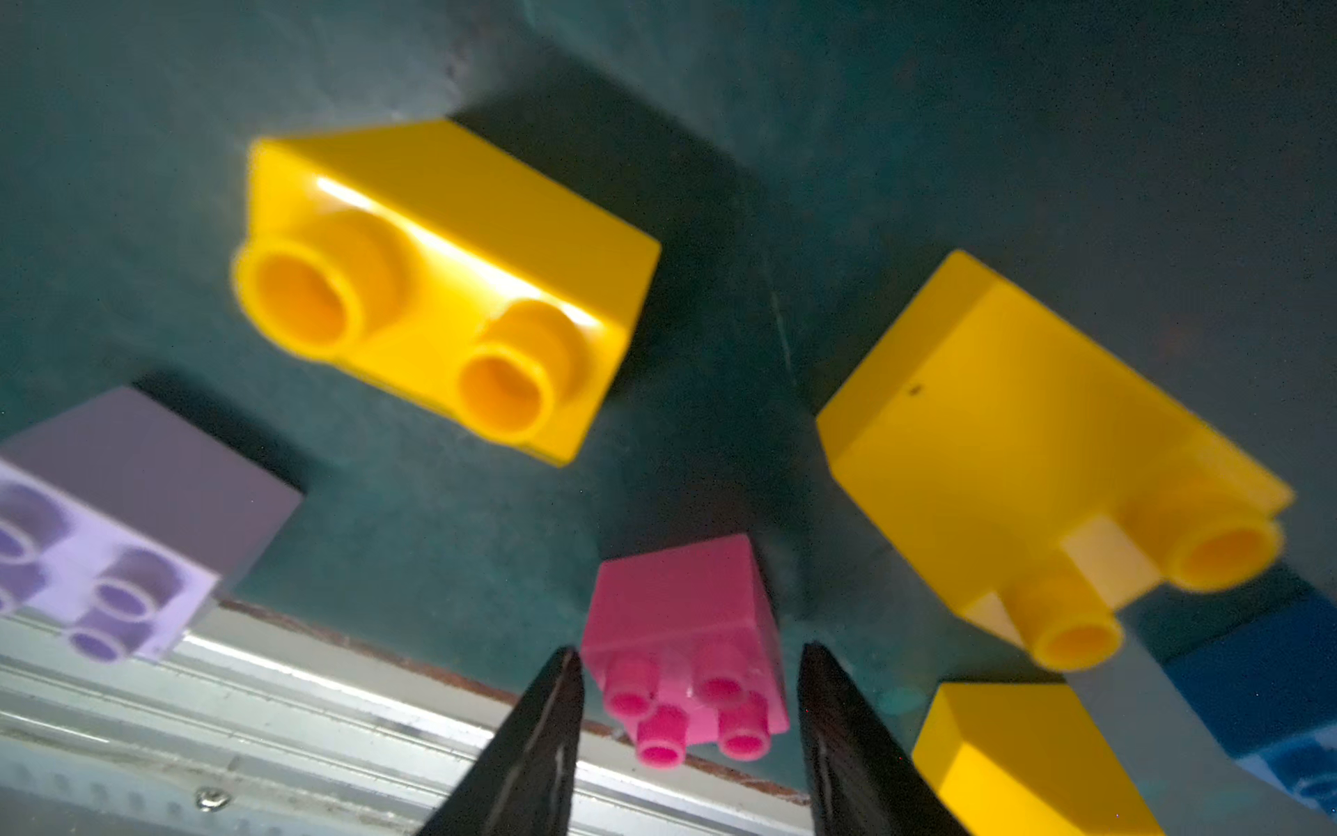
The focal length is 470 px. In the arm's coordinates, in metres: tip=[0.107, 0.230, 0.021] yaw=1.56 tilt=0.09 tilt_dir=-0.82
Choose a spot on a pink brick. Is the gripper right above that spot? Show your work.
Pink brick: pixel (673, 601)
Where the gripper would land: (680, 679)
Offset right in the picture ≈ -0.001 m
Offset up in the picture ≈ 0.021 m
Picture right, in the arm's axes = (cos(yaw), sin(yaw)) = (cos(1.56), sin(1.56)) = (0.011, 1.000)
Picture up, in the arm's axes = (-sin(yaw), cos(yaw)) = (-1.000, 0.011)
Move = offset right × picture right + offset up × picture up = -0.001 × (0.011, 1.000) + 0.021 × (-1.000, 0.011) = (-0.021, -0.001) m
Goal = tip + move = (0.107, 0.230) + (-0.021, -0.001) = (0.086, 0.229) m
Distance to move = √((-0.021)² + (-0.001)²) = 0.021 m
Lined up (within 0.02 m)? 0.021 ≥ 0.02, so no
